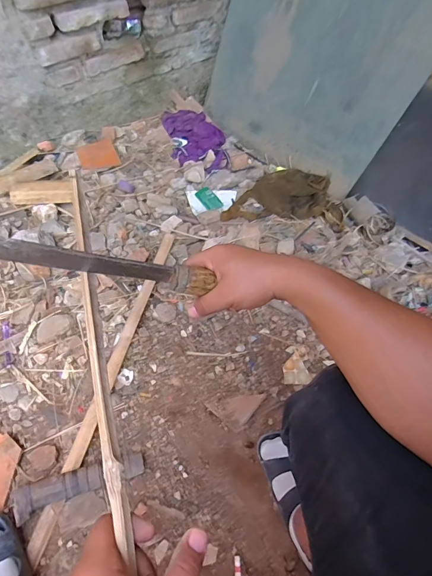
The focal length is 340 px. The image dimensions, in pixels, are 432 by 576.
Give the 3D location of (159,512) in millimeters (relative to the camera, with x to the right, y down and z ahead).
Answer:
(-111, 438, 674)

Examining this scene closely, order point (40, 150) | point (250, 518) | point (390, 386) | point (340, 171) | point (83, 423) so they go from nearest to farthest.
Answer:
point (390, 386) < point (250, 518) < point (83, 423) < point (340, 171) < point (40, 150)

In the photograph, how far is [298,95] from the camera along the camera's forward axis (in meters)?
1.074

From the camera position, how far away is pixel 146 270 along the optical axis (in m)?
0.371

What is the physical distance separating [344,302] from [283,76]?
1016 mm

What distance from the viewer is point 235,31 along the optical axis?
3.785 ft

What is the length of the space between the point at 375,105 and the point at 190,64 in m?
0.734

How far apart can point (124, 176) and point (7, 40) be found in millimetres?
464

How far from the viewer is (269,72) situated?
1.118 metres

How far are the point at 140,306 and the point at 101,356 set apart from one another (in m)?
0.575

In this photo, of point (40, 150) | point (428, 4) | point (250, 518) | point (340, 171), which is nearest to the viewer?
point (250, 518)

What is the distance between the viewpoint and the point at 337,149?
1.044 metres

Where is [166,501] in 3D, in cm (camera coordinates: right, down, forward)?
(-9.8, 42.4, 68.4)

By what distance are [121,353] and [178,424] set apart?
0.704ft

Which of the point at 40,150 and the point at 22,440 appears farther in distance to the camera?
the point at 40,150

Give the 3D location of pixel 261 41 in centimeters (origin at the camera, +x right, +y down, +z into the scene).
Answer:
(14.6, -78.9, 110.4)

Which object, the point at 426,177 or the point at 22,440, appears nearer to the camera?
the point at 22,440

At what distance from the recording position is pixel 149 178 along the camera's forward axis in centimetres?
116.3

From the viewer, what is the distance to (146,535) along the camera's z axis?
272 millimetres

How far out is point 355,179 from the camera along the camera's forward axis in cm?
104.1

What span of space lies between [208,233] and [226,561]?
0.795 meters

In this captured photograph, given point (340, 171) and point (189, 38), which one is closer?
point (340, 171)

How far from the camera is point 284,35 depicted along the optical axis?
1054 mm
